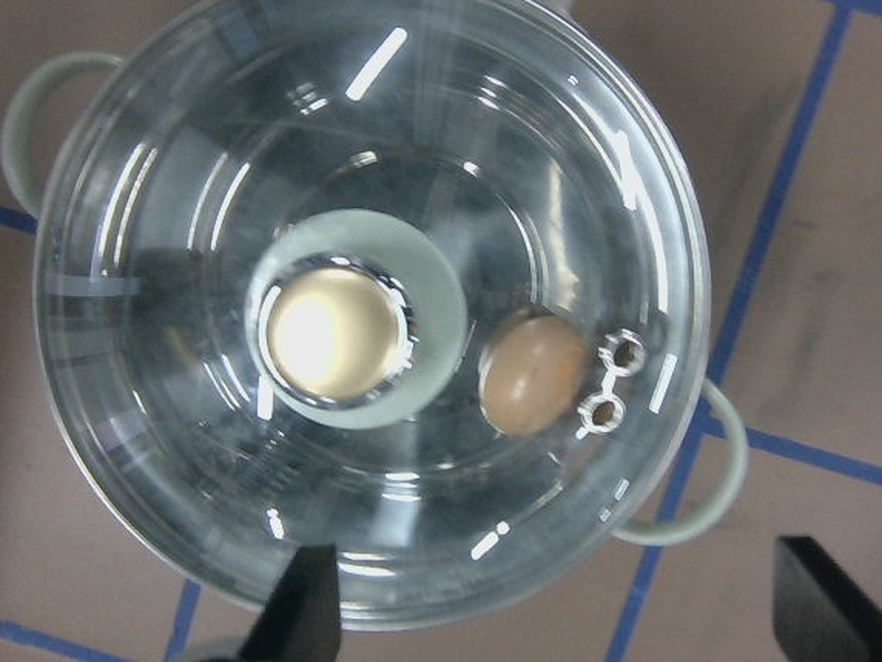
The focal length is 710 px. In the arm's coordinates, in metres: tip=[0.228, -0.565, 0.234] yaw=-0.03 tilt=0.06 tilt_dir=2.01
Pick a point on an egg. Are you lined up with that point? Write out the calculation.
Egg: pixel (532, 369)
Where the gripper would land: (535, 409)
Gap right in the picture: about -0.002 m
Gap up in the picture: about 0.018 m
Picture right, in the arm's axes = (cos(yaw), sin(yaw)) = (cos(-0.03), sin(-0.03)) = (1.000, -0.030)
Picture up, in the arm's axes = (-sin(yaw), cos(yaw)) = (0.030, 1.000)
Move = gap right * picture right + gap up * picture up = -0.002 * (1.000, -0.030) + 0.018 * (0.030, 1.000) = (-0.001, 0.018) m
Target = tip + move = (0.228, -0.565) + (-0.001, 0.018) = (0.227, -0.547) m
Distance to move = sqrt((-0.001)^2 + 0.018^2) = 0.018 m
Lined up (within 0.02 m)? 0.018 < 0.02, so yes
